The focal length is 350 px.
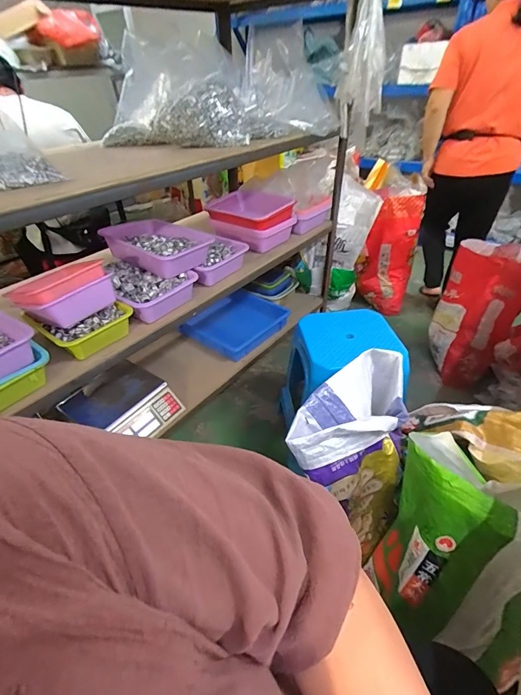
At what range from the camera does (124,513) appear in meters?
0.15

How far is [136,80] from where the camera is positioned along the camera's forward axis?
1.03 meters

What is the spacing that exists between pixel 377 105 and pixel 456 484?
1.36m

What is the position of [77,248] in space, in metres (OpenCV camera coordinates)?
(-0.807, -0.438, 1.538)

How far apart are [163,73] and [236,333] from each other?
0.88 metres

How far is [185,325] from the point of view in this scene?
4.965ft

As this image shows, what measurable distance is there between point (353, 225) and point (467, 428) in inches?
45.60

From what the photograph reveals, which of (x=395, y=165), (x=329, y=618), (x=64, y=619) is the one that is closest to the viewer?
(x=64, y=619)

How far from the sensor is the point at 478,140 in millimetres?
1438

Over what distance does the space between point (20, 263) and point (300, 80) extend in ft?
6.93

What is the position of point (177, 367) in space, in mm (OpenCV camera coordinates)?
(-321, 78, 1349)

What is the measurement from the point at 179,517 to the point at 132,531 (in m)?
0.03

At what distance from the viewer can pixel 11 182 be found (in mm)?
686

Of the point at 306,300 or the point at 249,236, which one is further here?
the point at 306,300

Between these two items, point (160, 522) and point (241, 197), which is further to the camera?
point (241, 197)

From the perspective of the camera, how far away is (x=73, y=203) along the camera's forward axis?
64.4cm

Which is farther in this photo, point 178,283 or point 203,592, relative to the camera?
point 178,283

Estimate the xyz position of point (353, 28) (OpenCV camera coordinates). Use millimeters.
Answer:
(304, -1040, 1137)

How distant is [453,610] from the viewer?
1.875ft

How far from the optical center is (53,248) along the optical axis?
5.003 ft

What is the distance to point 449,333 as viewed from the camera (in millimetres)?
1512

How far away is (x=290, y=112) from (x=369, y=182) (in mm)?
1502

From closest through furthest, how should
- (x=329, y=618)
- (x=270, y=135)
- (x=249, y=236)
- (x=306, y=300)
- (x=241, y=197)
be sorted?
(x=329, y=618)
(x=270, y=135)
(x=249, y=236)
(x=241, y=197)
(x=306, y=300)
